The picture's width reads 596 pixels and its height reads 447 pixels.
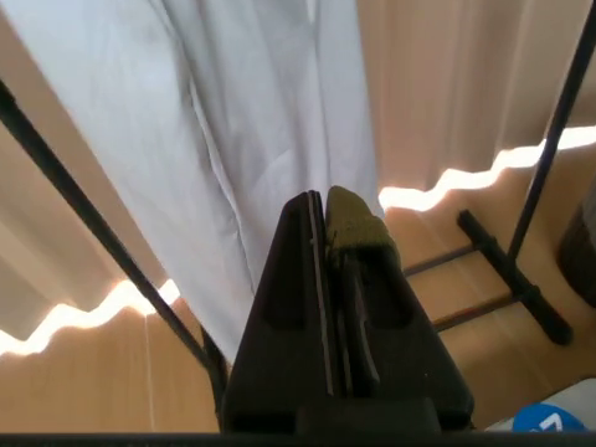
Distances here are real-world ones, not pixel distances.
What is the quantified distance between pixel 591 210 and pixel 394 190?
1.549 ft

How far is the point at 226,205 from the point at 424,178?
3.018 feet

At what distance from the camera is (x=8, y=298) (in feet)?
3.34

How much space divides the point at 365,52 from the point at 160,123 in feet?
2.16

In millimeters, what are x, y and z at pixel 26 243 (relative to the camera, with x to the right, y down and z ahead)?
(-618, 46, 903)

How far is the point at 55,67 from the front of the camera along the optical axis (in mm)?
234

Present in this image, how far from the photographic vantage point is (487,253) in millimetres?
1027

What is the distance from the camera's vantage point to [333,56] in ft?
1.85

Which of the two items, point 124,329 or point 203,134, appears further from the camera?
point 124,329

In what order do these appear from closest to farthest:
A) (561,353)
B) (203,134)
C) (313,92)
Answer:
(203,134) < (313,92) < (561,353)

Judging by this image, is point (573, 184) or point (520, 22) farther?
point (573, 184)

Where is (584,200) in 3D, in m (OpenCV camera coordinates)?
(0.617, -0.050, 0.883)

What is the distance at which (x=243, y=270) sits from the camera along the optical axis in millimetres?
403

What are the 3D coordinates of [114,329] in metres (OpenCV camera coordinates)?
(-0.506, 0.291, 1.100)

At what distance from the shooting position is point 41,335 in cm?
111.9

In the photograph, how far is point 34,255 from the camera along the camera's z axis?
0.93m

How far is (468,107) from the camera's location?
102.0cm

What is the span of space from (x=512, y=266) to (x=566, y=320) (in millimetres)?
157

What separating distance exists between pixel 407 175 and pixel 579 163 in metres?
0.51

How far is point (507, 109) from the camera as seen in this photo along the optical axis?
1.06 m

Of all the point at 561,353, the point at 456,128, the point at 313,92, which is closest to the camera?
the point at 313,92

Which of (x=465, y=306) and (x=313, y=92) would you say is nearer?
(x=313, y=92)

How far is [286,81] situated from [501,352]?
2.482ft
